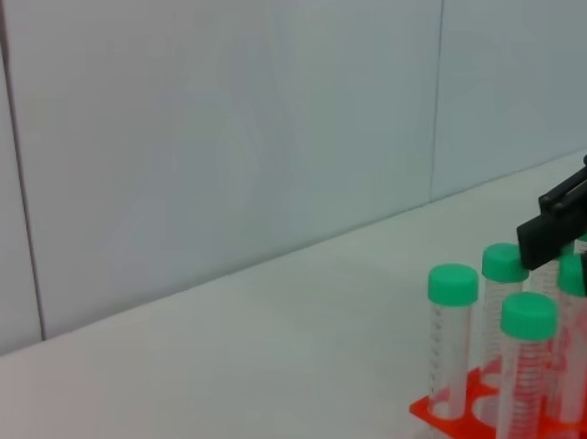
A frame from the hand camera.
**Question:** If the photo were rotated a quarter turn clockwise, would the test tube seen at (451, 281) end up nearer the top or bottom?
**Answer:** bottom

**Question:** If the test tube were pushed to the right in the image, would it end up nearer the photo's centre?
**Answer:** no

**Question:** If the robot grabbed at the view's centre and missed the green cap seen at (528, 312), which way should the next attempt move, right or left?
**Answer:** right

